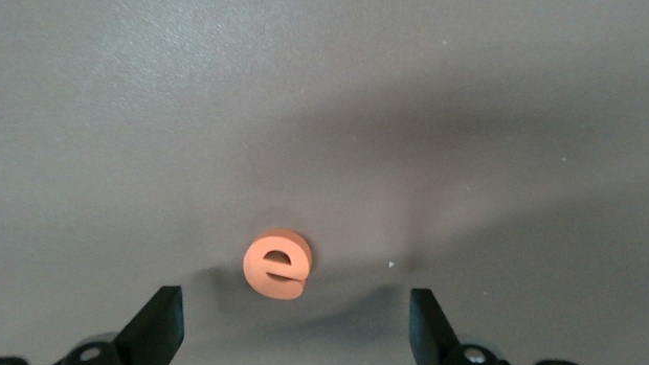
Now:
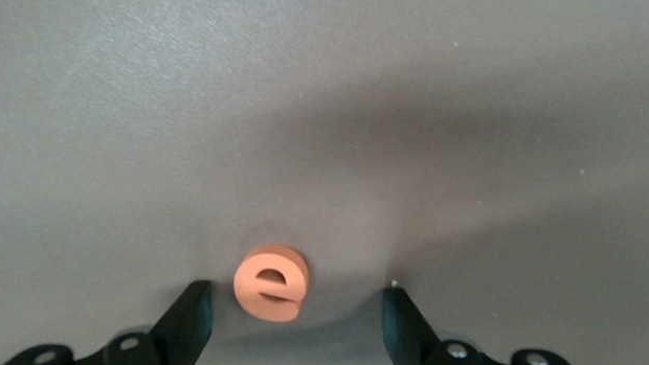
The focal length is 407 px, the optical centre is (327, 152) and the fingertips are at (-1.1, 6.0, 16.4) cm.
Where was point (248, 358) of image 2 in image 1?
[256, 333]
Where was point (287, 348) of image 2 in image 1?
[293, 324]
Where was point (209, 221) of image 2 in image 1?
[220, 207]
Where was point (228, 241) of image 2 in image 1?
[237, 225]
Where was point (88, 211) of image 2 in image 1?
[110, 199]
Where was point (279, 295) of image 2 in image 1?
[284, 274]
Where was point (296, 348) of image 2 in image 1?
[301, 325]
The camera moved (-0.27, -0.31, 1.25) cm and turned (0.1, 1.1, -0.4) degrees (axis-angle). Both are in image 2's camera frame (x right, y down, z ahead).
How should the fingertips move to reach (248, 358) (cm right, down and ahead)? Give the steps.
Match in image 1: (256, 333)
Lens distortion: small
Without the rotation = (256, 333) rotated by (-0.1, -1.1, 0.4) degrees = (247, 334)
Parallax in y = 334 - 358 = -24 px
Pixels from centre = 334 - 152 = 182 px
Depth = (focal length * move down - pixels from centre * move ahead) / parallax = (407 * (-0.31) - 182 * 1.25) / (-24) = (-126.17 - 227.5) / (-24) = -353.67 / (-24) = 14.7 cm
Right of the camera = (x - centre x) * depth / focal length = (248 - 327) * 14.7 / 407 = -2.9 cm
Down from the camera = (y - centre y) * depth / focal length = (358 - 152) * 14.7 / 407 = 7.4 cm
Offset = (right, down, depth) - fingertips = (-2.9, 7.4, 14.7) - (-1.1, 6.0, 16.4) = (-1.8, 1.4, -1.7) cm
Between the fingers? maybe
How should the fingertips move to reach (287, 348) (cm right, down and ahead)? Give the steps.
Match in image 1: (293, 324)
Lens distortion: small
Without the rotation = (293, 324) rotated by (-0.1, -1.1, 0.4) degrees = (284, 325)
Parallax in y = 325 - 348 = -23 px
Pixels from centre = 325 - 152 = 173 px
Depth = (focal length * move down - pixels from centre * move ahead) / parallax = (407 * (-0.31) - 173 * 1.25) / (-23) = (-126.17 - 216.25) / (-23) = -342.42 / (-23) = 14.9 cm
Right of the camera = (x - centre x) * depth / focal length = (287 - 327) * 14.9 / 407 = -1.5 cm
Down from the camera = (y - centre y) * depth / focal length = (348 - 152) * 14.9 / 407 = 7.2 cm
Offset = (right, down, depth) - fingertips = (-1.5, 7.2, 14.9) - (-1.1, 6.0, 16.4) = (-0.4, 1.2, -1.5) cm
Between the fingers? maybe
